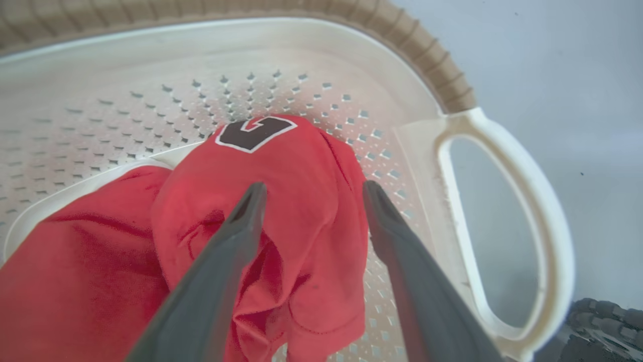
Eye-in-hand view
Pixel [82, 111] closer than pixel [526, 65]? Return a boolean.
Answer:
True
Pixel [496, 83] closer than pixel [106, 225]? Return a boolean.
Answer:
False
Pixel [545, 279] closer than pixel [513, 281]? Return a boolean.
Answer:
True
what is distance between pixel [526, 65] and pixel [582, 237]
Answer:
26.6 centimeters
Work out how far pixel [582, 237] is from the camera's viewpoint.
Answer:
34.7 centimeters
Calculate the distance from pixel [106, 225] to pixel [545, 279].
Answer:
22.3 centimeters
